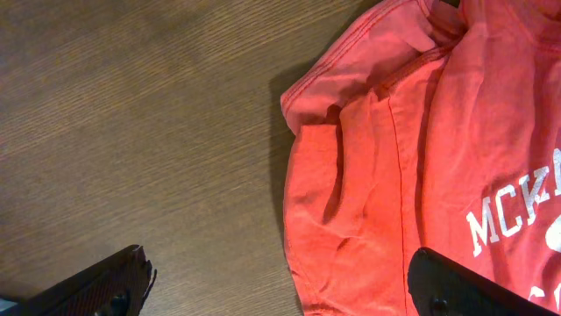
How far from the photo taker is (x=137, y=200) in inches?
10.17

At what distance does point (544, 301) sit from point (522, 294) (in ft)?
0.080

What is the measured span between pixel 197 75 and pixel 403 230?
0.745ft

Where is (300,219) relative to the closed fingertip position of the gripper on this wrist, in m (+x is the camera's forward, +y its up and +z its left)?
(0.141, -0.017, -0.019)

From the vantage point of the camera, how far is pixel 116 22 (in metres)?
0.242

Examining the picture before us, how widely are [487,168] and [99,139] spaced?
346 mm

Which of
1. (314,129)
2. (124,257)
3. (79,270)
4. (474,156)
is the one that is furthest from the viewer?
(79,270)

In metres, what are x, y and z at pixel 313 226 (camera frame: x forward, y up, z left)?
(0.236, -0.058, -0.029)

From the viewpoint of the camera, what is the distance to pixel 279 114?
250 mm

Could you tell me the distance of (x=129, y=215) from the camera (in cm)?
26.0

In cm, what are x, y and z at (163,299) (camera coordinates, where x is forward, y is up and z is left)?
(26.8, -13.6, 10.9)

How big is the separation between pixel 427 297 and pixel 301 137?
0.150 metres

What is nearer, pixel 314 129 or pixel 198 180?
pixel 314 129

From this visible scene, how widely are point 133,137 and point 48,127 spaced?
0.077m

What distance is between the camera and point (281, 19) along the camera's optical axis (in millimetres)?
241

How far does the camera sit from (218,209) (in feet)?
0.850

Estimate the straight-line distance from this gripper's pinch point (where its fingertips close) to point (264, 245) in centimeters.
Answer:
17.5

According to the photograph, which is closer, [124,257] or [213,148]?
[124,257]

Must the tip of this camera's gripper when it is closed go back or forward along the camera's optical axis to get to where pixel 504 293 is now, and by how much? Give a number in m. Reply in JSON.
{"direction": "back", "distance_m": 0.032}

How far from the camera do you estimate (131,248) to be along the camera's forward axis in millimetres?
88

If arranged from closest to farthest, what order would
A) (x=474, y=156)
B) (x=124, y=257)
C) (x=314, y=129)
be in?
(x=124, y=257), (x=314, y=129), (x=474, y=156)

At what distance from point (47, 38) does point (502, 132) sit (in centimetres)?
40.1

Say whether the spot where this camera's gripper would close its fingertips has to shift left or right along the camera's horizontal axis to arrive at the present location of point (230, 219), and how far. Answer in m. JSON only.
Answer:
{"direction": "left", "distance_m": 0.044}

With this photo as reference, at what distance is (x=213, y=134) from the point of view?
252mm

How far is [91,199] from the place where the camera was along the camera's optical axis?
258 mm

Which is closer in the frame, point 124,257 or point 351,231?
point 124,257

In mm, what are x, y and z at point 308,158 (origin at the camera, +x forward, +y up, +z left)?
(223, -1, -24)
